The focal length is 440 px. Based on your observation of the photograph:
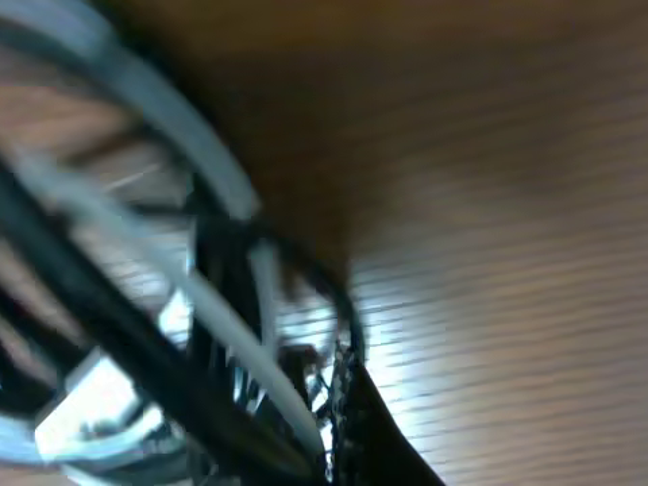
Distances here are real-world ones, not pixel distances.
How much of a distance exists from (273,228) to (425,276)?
0.134 feet

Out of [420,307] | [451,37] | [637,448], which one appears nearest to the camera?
[451,37]

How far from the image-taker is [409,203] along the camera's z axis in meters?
0.106

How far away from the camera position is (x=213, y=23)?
90 mm

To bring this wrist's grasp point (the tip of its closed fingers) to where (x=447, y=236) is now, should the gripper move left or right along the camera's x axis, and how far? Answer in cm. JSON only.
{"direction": "right", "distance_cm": 3.4}

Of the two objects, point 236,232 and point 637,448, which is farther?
point 637,448

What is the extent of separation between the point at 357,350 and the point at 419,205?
0.042 m

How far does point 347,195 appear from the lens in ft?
0.344

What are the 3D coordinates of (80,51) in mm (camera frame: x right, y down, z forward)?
(-51, -40, 90)

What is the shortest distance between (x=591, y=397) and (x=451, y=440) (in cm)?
4.3

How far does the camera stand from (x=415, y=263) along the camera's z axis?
0.368ft

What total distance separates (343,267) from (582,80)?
6.9 cm

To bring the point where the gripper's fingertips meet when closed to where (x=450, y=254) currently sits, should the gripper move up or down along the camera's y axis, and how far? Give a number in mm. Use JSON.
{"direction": "up", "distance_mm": 32}

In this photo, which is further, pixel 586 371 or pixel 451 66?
pixel 586 371

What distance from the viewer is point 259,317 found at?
0.109 m

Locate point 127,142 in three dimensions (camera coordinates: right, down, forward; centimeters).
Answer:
(-4.5, -2.3, 9.8)

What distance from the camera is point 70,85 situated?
94 millimetres

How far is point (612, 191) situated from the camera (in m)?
0.108

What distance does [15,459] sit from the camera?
0.123 metres

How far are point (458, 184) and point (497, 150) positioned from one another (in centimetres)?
1.2

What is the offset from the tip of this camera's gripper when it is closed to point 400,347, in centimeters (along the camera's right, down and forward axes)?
(2.4, -0.6, 2.5)

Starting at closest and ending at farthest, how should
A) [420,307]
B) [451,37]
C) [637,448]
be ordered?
[451,37] < [420,307] < [637,448]

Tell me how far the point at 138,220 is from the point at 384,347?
0.072 metres

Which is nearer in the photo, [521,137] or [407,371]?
[521,137]

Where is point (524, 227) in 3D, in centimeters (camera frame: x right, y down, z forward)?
(5.0, -0.4, 11.0)

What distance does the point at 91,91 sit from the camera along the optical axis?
0.309 ft

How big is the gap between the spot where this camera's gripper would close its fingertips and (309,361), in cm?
2.3
